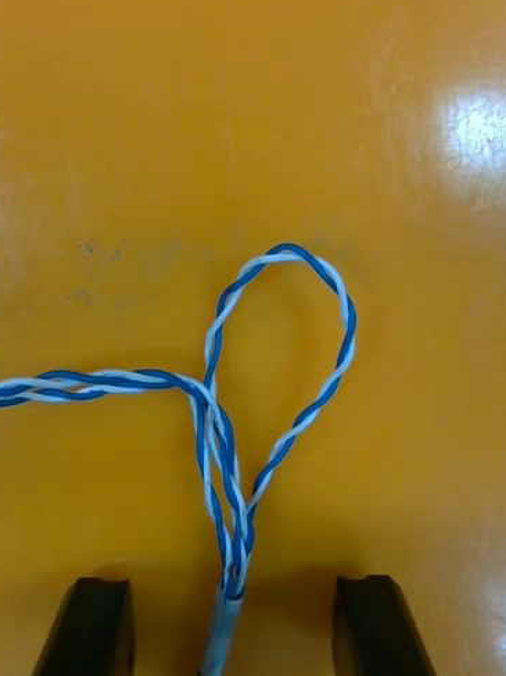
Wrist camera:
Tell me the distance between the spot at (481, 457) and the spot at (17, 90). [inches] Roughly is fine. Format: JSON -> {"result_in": 4}
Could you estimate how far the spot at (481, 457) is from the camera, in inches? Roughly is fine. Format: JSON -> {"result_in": 4}
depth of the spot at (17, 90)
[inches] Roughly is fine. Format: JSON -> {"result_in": 3}
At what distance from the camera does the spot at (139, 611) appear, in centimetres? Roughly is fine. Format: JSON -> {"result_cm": 10}
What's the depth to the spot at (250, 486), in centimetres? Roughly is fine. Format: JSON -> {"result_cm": 10}
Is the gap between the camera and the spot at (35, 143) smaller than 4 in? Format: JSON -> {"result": true}
